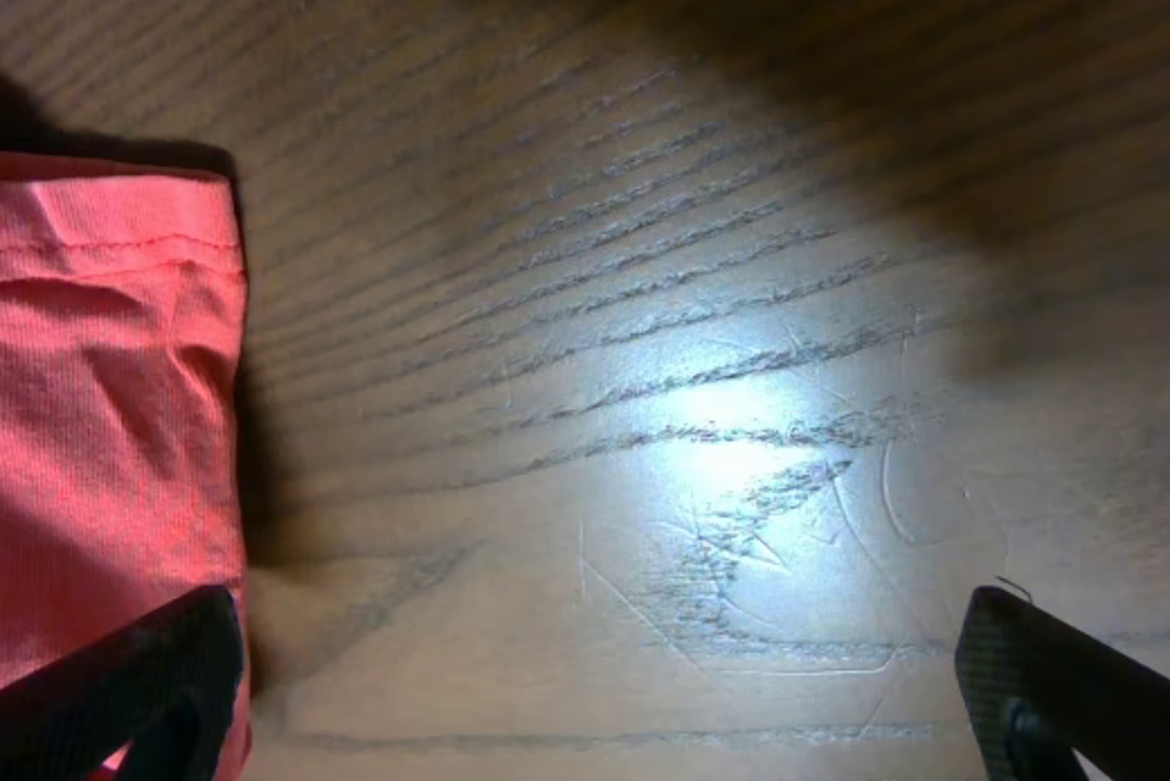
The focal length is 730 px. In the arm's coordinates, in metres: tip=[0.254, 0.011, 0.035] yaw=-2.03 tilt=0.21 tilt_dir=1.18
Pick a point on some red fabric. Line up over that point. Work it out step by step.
Red fabric: at (66, 291)
Spot straight below the gripper: (653, 450)
Error right in the picture ≈ -0.106 m
Error up in the picture ≈ 0.030 m
Picture right, in the arm's axes = (cos(yaw), sin(yaw)) = (cos(-2.03), sin(-2.03)) = (-0.443, -0.896)
Picture up, in the arm's axes = (-sin(yaw), cos(yaw)) = (0.896, -0.443)
Move = error right * picture right + error up * picture up = -0.106 * (-0.443, -0.896) + 0.030 * (0.896, -0.443) = (0.074, 0.082) m
Target = tip + move = (0.254, 0.011) + (0.074, 0.082) = (0.328, 0.093) m
Length of the move = sqrt(0.074^2 + 0.082^2) = 0.110 m
Lined up already (within 0.02 m)? 0.110 >= 0.02, so no
